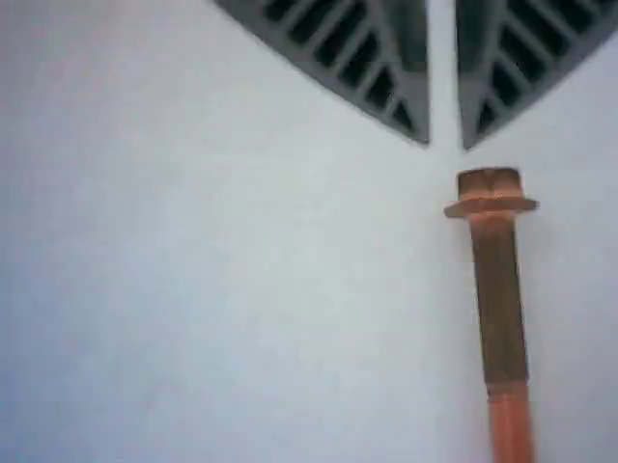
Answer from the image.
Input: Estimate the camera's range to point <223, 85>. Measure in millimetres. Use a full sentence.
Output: In this image, the depth of point <223, 85> is roughly 201 millimetres.
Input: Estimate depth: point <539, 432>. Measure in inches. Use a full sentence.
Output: The camera is separated from point <539, 432> by 10 inches.
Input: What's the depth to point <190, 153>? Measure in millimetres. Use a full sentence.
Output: Looking through the camera, point <190, 153> is about 208 millimetres away.
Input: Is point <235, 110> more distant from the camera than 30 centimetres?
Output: No.
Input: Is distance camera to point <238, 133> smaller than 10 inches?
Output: Yes.
